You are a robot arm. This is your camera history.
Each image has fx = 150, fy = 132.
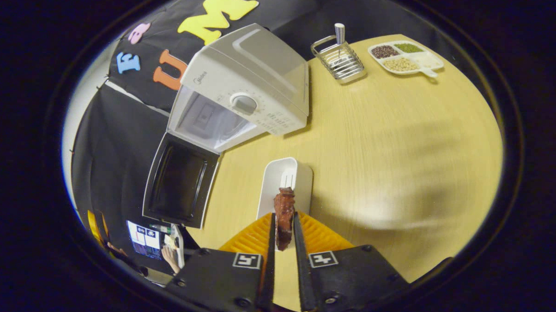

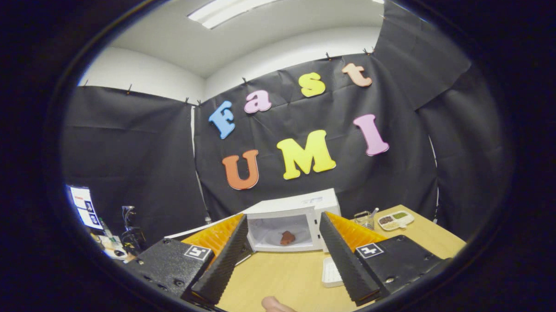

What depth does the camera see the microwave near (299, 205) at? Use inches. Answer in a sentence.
It's 22.1 inches away.

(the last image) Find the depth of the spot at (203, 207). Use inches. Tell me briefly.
Depth: 44.3 inches.

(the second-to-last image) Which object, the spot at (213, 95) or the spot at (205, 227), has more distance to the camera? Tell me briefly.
Looks like the spot at (205, 227).

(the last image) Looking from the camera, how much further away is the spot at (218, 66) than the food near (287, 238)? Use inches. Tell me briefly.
Roughly 51.7 inches.

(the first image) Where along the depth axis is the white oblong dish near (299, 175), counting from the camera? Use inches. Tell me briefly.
8.1 inches, roughly.

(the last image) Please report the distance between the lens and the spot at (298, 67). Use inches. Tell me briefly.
Roughly 42.6 inches from the viewpoint.

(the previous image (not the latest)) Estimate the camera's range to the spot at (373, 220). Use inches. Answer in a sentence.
I'd estimate 5.6 inches.

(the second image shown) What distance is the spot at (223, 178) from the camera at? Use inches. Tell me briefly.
Roughly 45.7 inches.

